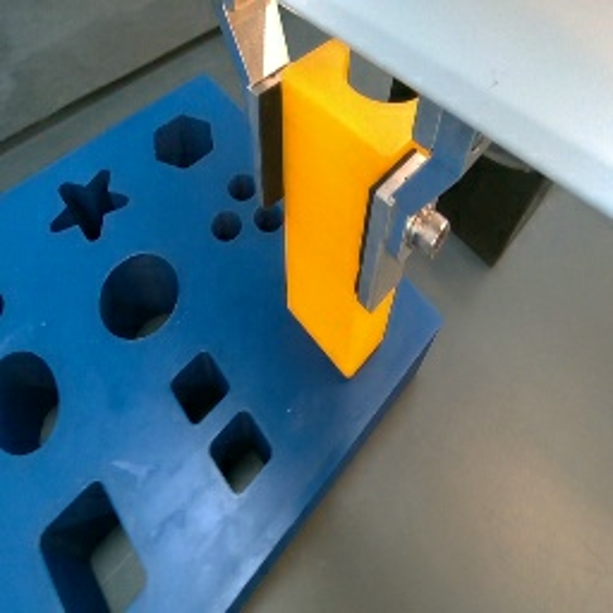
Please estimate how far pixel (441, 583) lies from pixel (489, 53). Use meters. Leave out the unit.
0.200

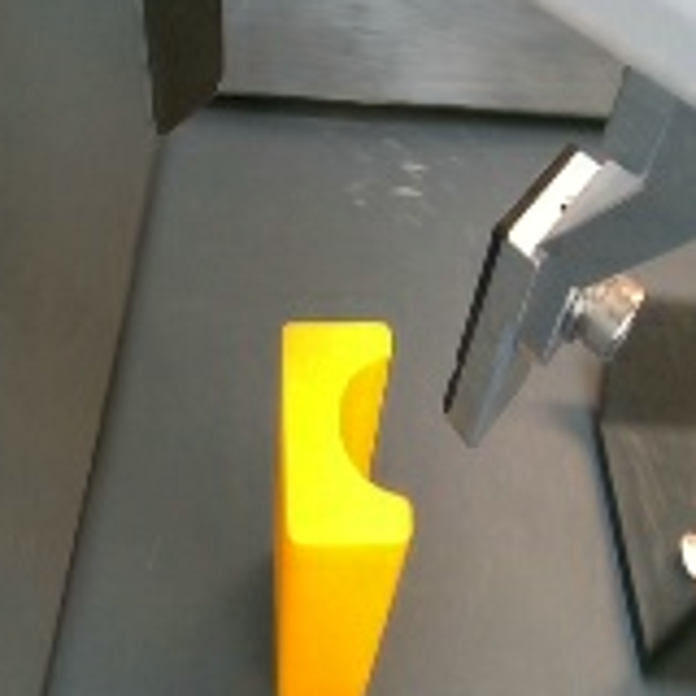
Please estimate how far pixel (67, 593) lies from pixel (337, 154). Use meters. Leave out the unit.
0.216

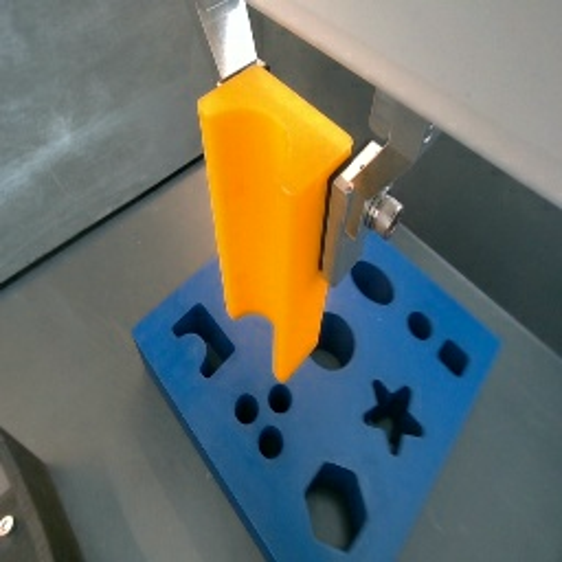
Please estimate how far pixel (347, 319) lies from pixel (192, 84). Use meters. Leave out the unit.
0.332

